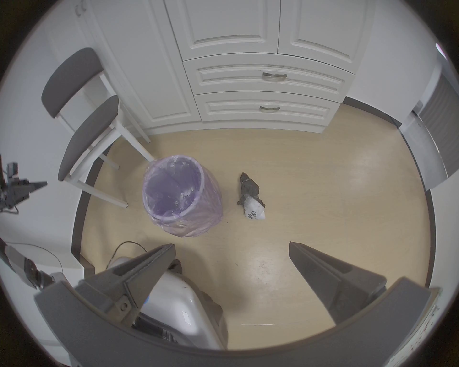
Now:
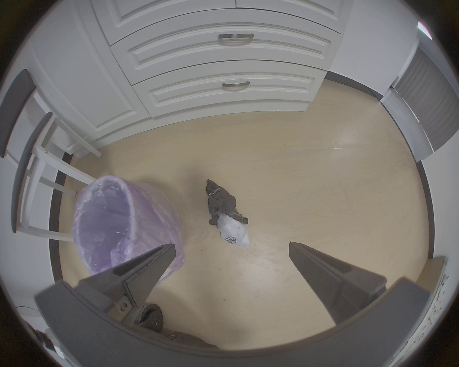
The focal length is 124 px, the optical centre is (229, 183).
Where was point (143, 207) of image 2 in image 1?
[207, 177]
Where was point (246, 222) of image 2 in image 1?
[264, 206]
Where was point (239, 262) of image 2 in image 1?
[253, 235]
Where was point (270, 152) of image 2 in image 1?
[287, 161]
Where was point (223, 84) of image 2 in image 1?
[260, 107]
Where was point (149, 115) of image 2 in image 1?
[200, 119]
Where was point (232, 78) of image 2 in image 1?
[267, 104]
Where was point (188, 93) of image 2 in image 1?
[234, 109]
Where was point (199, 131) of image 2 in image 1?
[237, 138]
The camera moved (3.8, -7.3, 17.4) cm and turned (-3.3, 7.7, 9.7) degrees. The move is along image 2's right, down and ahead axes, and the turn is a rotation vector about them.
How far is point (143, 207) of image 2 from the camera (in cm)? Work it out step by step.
Match in image 1: (207, 177)
Lens distortion: too large to triangulate
Estimated depth ≈ 20.8 cm
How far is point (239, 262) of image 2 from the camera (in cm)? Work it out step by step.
Match in image 1: (253, 235)
Lens distortion: too large to triangulate
Estimated depth ≈ 35.9 cm
